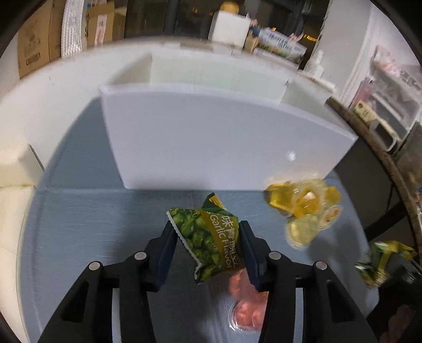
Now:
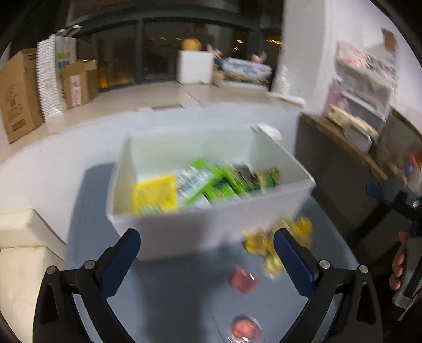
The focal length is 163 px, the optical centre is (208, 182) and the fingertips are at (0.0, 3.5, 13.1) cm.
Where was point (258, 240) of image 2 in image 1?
[285, 194]
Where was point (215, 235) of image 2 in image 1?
[232, 165]
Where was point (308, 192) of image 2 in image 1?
[349, 148]
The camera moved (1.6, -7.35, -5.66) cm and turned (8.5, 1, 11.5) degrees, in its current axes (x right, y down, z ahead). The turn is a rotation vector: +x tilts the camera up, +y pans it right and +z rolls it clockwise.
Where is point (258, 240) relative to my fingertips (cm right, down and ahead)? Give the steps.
In image 1: (285, 194)
Lens distortion: too large to triangulate
Depth ≈ 24.2 cm
Right of the camera ≈ 8.1 cm
Down from the camera ≈ 9.3 cm
From the fingertips = (right, down, depth) − fingertips = (8.1, 9.3, 24.2) − (0.0, 3.5, 13.1) = (8.1, 5.8, 11.1) cm
Between the fingers? no
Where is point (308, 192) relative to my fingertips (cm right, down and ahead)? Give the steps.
In image 1: (349, 148)
Lens distortion: too large to triangulate
Depth ≈ 22.1 cm
Right of the camera ≈ 15.9 cm
Down from the camera ≈ 1.5 cm
From the fingertips = (right, down, depth) − fingertips = (15.9, 1.5, 22.1) − (0.0, 3.5, 13.1) = (15.9, -2.0, 9.0) cm
Between the fingers? no
